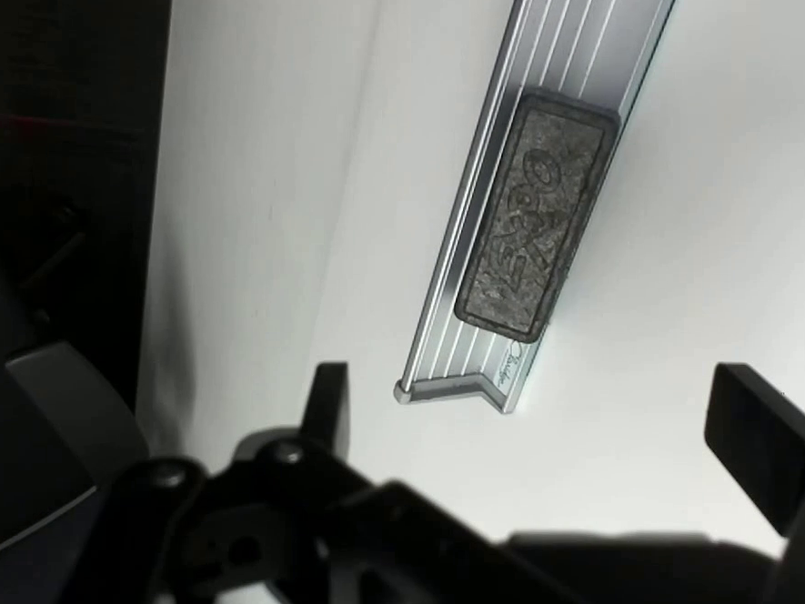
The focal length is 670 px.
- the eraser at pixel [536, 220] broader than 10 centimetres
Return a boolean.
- false
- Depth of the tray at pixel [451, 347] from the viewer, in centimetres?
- approximately 41.8 centimetres
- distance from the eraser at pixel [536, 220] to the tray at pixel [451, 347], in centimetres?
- approximately 10.6 centimetres
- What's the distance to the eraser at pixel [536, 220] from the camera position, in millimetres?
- approximately 348 millimetres
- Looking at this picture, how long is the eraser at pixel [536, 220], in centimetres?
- approximately 12.7 centimetres
